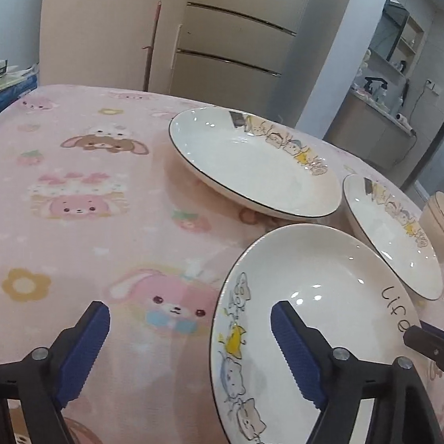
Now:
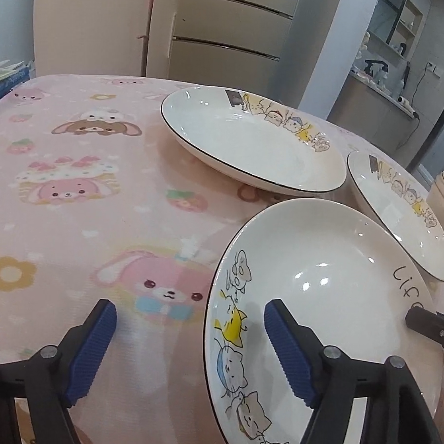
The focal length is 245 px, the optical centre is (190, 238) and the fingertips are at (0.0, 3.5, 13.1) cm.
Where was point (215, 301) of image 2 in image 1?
[219, 317]
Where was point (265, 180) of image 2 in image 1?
[265, 205]
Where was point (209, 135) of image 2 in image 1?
[213, 157]
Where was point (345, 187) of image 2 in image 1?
[340, 211]
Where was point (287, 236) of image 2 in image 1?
[283, 259]
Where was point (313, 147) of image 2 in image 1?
[311, 170]
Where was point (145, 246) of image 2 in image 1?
[153, 265]
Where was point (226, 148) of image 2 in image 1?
[229, 171]
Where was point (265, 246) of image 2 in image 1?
[264, 269]
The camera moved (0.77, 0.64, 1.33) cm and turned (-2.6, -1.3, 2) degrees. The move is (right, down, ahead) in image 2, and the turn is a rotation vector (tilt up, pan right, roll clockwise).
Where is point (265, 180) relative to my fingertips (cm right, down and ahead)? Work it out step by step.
Same point in image 1: (265, 205)
Lens distortion: too large to triangulate
Depth ≈ 16.5 cm
Right of the camera ≈ 5.4 cm
Down from the camera ≈ -4.1 cm
Offset = (right, down, depth) − fingertips = (5.4, -4.1, 16.5) − (0.0, 3.5, 13.1) = (5.4, -7.6, 3.4) cm
Would closing now pinch that exact spot? no
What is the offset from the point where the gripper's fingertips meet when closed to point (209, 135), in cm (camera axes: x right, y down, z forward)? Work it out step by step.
Same point in image 1: (213, 157)
Lens distortion: small
Without the rotation = (213, 157) rotated by (2.6, 1.3, -2) degrees = (216, 143)
Disparity in y = 143 − 135 = 8 px, too small to triangulate
Depth ≈ 24.9 cm
Right of the camera ≈ 2.0 cm
Down from the camera ≈ -11.1 cm
Offset = (right, down, depth) − fingertips = (2.0, -11.1, 24.9) − (0.0, 3.5, 13.1) = (2.0, -14.6, 11.8) cm
Would closing now pinch that exact spot? no
